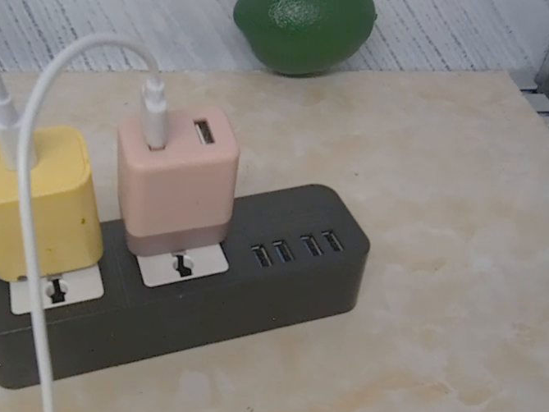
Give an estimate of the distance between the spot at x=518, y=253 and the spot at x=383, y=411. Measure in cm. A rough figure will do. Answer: 12 cm
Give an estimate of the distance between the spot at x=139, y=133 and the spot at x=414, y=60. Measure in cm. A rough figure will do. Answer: 27 cm
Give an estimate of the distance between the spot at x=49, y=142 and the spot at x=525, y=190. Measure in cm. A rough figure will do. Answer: 25 cm
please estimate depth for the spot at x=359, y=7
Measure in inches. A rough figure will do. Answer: 13 in
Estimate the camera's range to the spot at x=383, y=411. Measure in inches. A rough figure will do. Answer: 8 in
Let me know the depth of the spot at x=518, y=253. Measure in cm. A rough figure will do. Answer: 28 cm
